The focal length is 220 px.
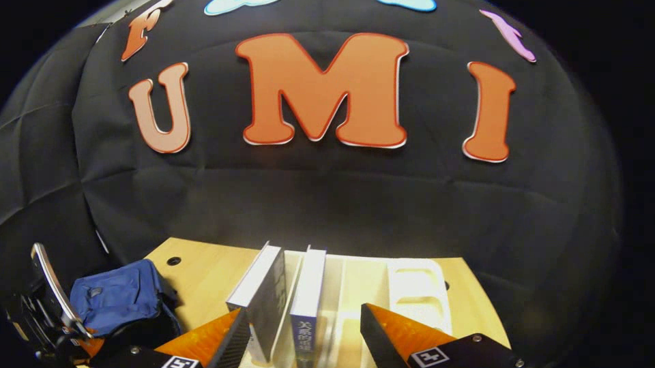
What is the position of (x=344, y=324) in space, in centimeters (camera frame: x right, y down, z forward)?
(5.2, 34.9, 39.6)

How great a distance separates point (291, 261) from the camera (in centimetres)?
41.3

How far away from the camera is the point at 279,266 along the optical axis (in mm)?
336

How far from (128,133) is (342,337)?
0.894 metres

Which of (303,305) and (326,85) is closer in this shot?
(303,305)

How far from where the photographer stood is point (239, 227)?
63.4 cm

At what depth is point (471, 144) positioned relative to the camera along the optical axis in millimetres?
448

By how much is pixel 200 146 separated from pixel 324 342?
2.046ft

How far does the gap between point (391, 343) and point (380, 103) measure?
465 mm

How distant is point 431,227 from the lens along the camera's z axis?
577 mm

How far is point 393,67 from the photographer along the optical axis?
0.393 m

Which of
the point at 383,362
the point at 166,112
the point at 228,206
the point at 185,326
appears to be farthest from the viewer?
the point at 228,206

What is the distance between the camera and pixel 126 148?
48.7 cm

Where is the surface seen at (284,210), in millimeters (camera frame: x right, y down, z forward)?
(-121, 85, 603)

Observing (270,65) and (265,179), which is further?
(265,179)

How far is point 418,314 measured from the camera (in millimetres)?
278

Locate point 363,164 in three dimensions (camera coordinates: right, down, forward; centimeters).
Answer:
(8.5, -5.3, 51.5)

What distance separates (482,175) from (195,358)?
65.0cm

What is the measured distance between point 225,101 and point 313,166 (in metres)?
0.286

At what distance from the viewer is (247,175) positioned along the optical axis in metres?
0.551

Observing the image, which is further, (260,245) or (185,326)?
(260,245)

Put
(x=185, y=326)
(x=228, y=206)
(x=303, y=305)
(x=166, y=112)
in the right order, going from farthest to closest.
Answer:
(x=228, y=206)
(x=166, y=112)
(x=185, y=326)
(x=303, y=305)

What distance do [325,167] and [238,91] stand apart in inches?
11.69
